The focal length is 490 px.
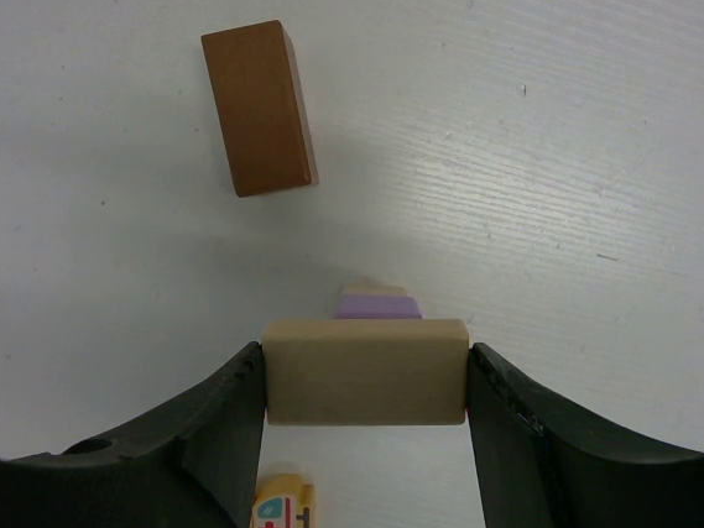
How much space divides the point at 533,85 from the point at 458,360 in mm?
131

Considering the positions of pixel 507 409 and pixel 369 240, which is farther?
pixel 369 240

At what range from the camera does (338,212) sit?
0.704 feet

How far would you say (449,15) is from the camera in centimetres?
20.0

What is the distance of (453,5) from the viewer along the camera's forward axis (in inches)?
7.86

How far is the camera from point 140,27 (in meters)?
0.207

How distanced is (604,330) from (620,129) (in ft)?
0.294

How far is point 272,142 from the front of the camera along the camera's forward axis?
18.3 cm

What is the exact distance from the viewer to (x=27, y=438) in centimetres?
23.7

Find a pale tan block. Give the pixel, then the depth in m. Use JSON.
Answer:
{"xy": [366, 385], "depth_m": 0.139}

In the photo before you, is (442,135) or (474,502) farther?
(474,502)

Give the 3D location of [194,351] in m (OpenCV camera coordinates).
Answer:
(-0.073, 0.041, 0.227)

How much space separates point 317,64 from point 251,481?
16.2 centimetres

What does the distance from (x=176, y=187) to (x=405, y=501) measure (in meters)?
0.183

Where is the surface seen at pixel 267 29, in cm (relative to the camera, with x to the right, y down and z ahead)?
(-3.0, -8.4, 17.7)

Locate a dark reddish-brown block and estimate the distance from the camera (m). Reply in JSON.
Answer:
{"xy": [260, 106], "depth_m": 0.182}

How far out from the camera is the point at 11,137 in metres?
0.216

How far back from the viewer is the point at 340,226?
0.215m

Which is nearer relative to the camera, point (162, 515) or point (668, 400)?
point (162, 515)
